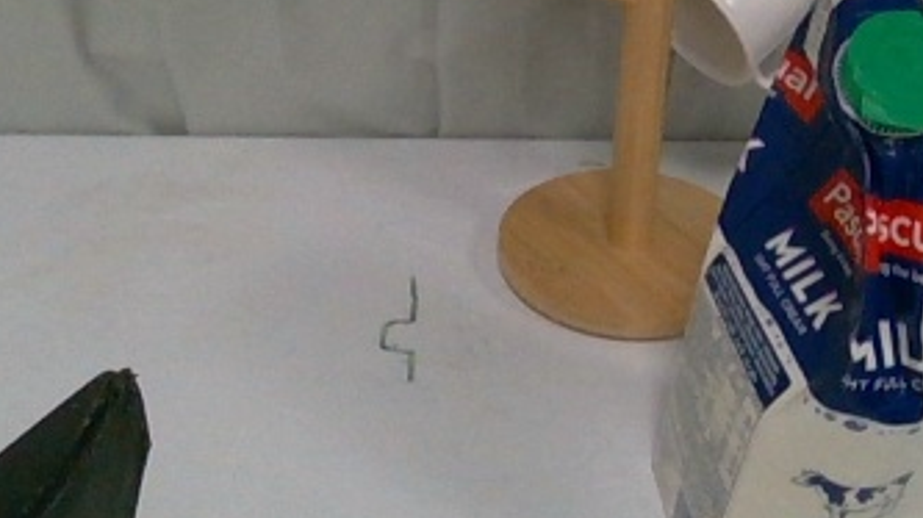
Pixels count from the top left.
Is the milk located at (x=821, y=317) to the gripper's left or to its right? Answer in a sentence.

Relative to the gripper, the milk located at (x=821, y=317) is on the right.

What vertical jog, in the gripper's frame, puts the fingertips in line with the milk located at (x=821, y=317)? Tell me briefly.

Go 5.3 in down.

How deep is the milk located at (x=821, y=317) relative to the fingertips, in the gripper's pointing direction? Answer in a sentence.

For the fingertips to be even with the milk located at (x=821, y=317), the arm must advance 7.0 in.

